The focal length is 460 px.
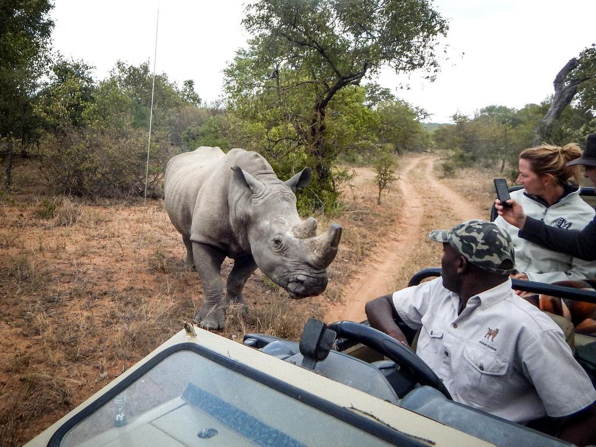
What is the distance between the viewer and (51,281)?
523cm

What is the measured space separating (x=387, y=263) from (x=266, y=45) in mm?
5760

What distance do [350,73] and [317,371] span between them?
1021 cm

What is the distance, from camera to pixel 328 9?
10.3 meters

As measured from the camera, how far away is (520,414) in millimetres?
1787

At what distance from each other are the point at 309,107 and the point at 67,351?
842cm

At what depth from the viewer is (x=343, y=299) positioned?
246 inches

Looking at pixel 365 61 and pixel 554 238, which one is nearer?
pixel 554 238

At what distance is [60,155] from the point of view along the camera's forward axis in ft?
31.4

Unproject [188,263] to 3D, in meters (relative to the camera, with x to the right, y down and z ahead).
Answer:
(-1.57, 0.58, 6.54)

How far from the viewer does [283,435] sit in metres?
1.20

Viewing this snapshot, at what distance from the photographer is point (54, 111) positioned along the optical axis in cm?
955

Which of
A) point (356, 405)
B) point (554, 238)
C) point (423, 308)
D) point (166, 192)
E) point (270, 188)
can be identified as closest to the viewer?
point (356, 405)

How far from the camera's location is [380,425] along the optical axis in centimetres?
112

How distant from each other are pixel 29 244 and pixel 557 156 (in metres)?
6.39

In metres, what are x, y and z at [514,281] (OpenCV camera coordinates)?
(1.13, 0.31, 2.38)

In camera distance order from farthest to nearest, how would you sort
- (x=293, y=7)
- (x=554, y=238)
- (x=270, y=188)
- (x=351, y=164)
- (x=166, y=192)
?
(x=351, y=164) → (x=293, y=7) → (x=166, y=192) → (x=270, y=188) → (x=554, y=238)

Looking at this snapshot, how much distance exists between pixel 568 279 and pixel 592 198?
2.16 metres

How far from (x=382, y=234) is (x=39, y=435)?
9.74 meters

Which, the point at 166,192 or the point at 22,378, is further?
the point at 166,192

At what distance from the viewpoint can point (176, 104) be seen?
46.6 feet

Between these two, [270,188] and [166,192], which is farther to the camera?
[166,192]

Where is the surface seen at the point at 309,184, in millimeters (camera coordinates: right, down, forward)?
(287, -932, 11000)
